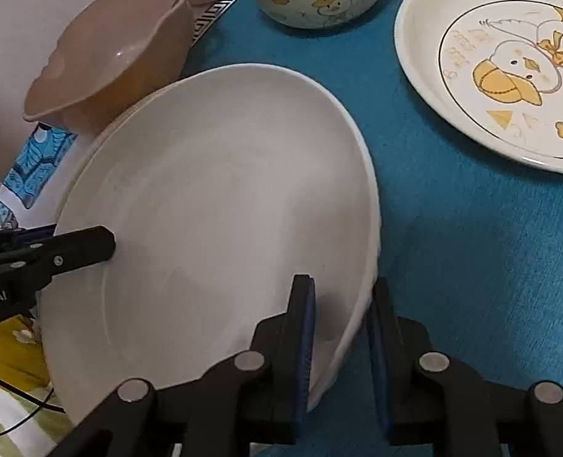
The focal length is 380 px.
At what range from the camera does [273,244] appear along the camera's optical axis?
0.509 ft

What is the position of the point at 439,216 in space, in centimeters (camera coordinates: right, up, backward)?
(6.3, 0.4, -14.2)

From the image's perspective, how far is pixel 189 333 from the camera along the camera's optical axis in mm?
156

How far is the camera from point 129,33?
0.274 metres

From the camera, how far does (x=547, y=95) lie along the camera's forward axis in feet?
0.457

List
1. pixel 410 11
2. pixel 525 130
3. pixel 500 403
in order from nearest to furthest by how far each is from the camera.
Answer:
pixel 500 403, pixel 525 130, pixel 410 11

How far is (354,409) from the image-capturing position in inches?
5.14

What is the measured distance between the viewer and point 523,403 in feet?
0.204

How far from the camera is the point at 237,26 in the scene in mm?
236

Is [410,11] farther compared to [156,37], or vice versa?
[156,37]

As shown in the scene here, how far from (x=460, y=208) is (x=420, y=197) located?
1.8 cm

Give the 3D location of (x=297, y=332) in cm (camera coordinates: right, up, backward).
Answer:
(0.4, -2.6, -9.4)

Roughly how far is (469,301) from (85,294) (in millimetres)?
179

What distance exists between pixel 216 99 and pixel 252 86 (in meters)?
0.022

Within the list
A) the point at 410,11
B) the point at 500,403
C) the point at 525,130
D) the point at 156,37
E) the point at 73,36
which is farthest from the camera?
the point at 73,36

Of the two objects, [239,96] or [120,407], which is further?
[239,96]

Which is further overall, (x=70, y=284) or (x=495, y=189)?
(x=70, y=284)

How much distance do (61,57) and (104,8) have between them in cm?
5.6

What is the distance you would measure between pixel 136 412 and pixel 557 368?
0.445 ft

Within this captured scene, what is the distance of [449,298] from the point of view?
130 millimetres

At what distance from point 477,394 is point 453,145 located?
4.63 inches

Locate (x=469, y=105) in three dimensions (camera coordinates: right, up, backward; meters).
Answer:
(0.086, 0.056, -0.152)

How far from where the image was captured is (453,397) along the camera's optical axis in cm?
6.3
